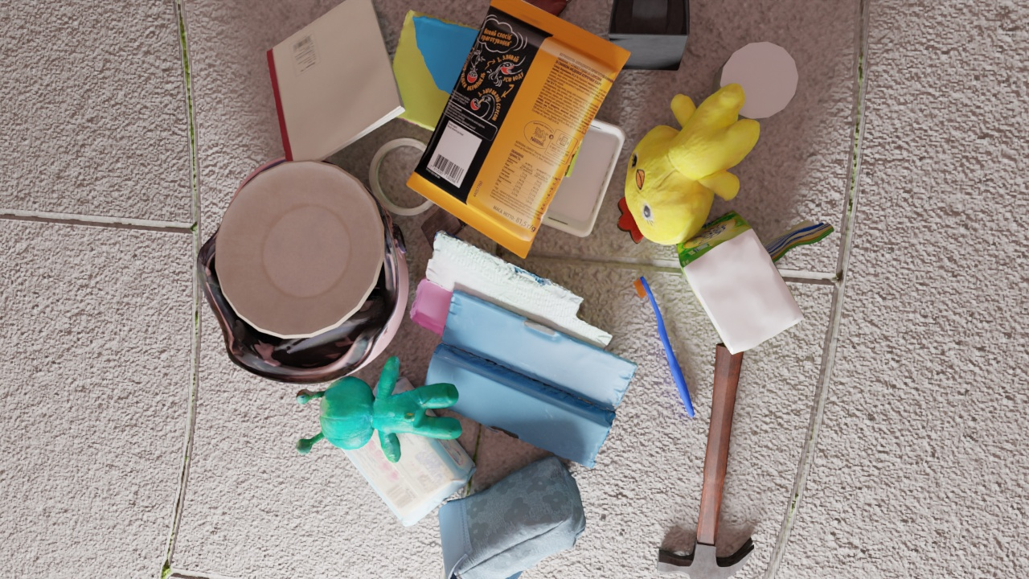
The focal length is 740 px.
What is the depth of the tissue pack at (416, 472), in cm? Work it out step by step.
Edge pixels: (375, 430), (436, 507)
True size ≈ 12.5 cm
Apparent size = √((436 − 375)² + (507 − 430)²) = 98 px
Depth = focal length × true size / apparent size = 740 × 12.5 / 98 = 94.4 cm
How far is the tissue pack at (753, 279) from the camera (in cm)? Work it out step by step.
Edge pixels: (699, 302), (833, 227)
True size ≈ 15.8 cm
Apparent size = √((833 − 699)² + (302 − 227)²) = 154 px
Depth = focal length × true size / apparent size = 740 × 15.8 / 154 = 75.9 cm
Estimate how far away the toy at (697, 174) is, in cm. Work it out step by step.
Edge pixels: (744, 93), (631, 238)
True size ≈ 19.4 cm
Apparent size = √((744 − 631)² + (238 − 93)²) = 184 px
Depth = focal length × true size / apparent size = 740 × 19.4 / 184 = 78.0 cm
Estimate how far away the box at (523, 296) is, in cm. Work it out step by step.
Edge pixels: (426, 264), (607, 345)
True size ≈ 23.1 cm
Apparent size = √((607 − 426)² + (345 − 264)²) = 198 px
Depth = focal length × true size / apparent size = 740 × 23.1 / 198 = 86.3 cm
